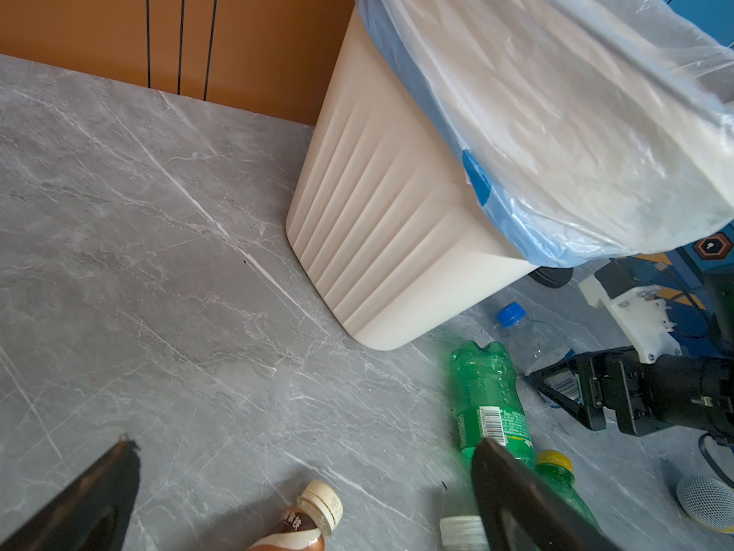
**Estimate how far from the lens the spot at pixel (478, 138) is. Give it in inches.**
7.2 inches.

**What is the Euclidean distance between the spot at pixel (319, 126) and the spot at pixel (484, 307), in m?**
0.333 meters.

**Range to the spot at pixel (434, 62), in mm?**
182 millimeters.

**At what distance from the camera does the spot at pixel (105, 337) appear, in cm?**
26.0 centimeters.

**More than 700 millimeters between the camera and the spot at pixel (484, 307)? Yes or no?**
No.

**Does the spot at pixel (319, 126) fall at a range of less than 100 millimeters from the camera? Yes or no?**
No.

